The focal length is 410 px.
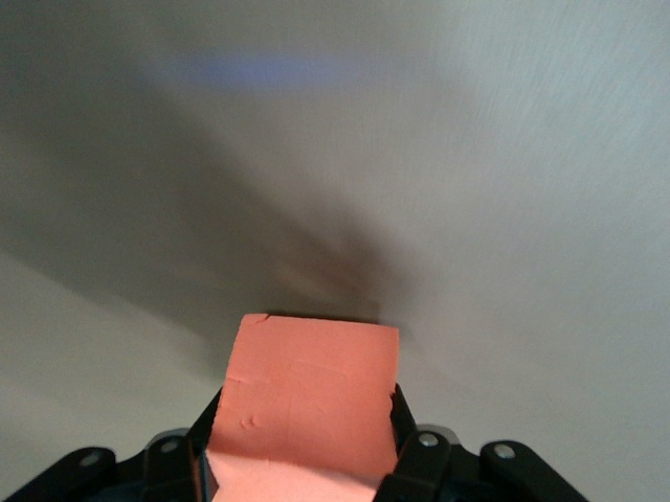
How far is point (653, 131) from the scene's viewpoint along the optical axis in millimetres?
124

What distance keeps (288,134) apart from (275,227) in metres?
0.04

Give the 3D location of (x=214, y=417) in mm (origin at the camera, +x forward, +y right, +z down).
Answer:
(130, -40, 53)

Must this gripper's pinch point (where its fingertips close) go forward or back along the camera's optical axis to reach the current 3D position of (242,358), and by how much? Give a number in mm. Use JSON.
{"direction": "back", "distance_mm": 21}

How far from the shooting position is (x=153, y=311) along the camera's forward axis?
18.0cm

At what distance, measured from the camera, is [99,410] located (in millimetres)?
220

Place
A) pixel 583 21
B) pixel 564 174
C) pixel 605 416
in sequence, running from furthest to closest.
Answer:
pixel 605 416 > pixel 564 174 > pixel 583 21

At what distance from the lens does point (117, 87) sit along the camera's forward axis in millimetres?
132

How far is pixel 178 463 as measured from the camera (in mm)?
102

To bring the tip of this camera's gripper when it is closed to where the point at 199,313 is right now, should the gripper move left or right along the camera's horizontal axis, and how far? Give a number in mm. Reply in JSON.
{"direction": "left", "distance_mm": 50}

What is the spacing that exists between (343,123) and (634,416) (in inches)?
7.43

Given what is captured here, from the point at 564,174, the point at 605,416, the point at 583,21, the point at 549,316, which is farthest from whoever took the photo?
the point at 605,416

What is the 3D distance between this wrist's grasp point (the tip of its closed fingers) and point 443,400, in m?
0.07

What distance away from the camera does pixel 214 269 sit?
0.542 feet

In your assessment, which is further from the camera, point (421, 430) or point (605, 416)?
point (605, 416)

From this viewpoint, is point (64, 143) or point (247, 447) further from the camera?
point (64, 143)

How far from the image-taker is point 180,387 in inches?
8.03

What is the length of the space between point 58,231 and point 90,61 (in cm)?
7.2

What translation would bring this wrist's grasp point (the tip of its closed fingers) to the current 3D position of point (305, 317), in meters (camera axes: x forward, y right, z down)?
(0.010, -0.003, -0.032)

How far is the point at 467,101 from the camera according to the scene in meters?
0.12

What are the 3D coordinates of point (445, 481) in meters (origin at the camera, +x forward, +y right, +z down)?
(0.098, 0.026, 0.056)

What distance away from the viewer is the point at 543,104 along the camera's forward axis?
123mm

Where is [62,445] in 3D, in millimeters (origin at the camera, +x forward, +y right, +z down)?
(240, -165, 115)

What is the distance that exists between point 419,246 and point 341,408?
6.4 cm

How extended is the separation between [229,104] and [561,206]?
11.7 centimetres

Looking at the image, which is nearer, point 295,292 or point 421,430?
point 421,430

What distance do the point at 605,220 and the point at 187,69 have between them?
14.9 cm
